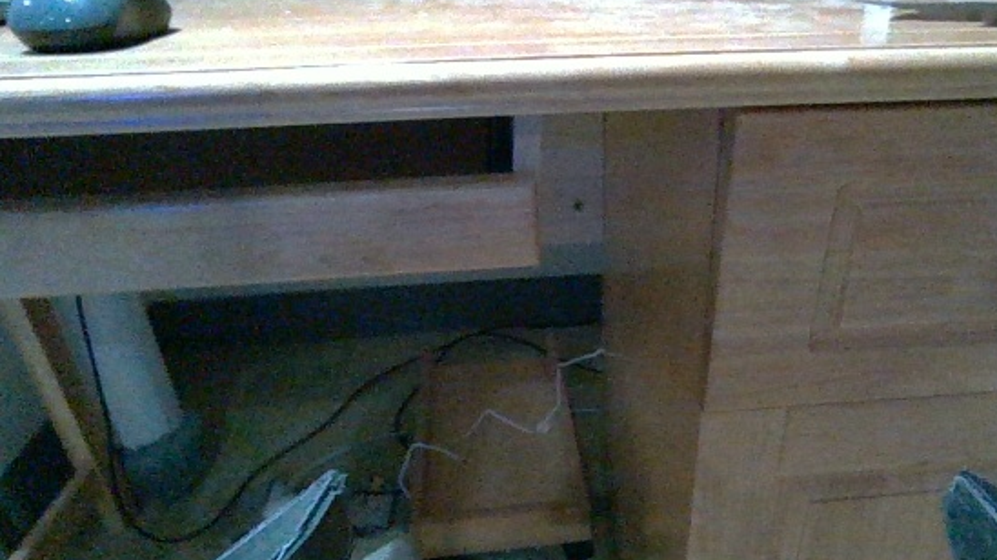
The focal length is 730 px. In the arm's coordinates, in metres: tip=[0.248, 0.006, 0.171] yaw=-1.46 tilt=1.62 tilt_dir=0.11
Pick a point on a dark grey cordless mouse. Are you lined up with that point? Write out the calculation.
Dark grey cordless mouse: at (70, 10)
Going straight down, the gripper lands at: (639, 500)
Gap right in the image ~ -0.270 m
Gap up in the image ~ 0.328 m
Image right, in the arm's axes = (cos(yaw), sin(yaw)) = (cos(-1.46), sin(-1.46)) = (0.111, -0.994)
Image up, in the arm's axes = (-sin(yaw), cos(yaw)) = (0.994, 0.111)
Move = gap right * image right + gap up * image up = -0.270 * (0.111, -0.994) + 0.328 * (0.994, 0.111) = (0.296, 0.305) m
New position = tip + move = (0.248, 0.006) + (0.296, 0.305) = (0.544, 0.311) m
Distance to move = sqrt(0.296**2 + 0.305**2) = 0.425 m
Lined up (within 0.02 m)? 0.425 >= 0.02, so no
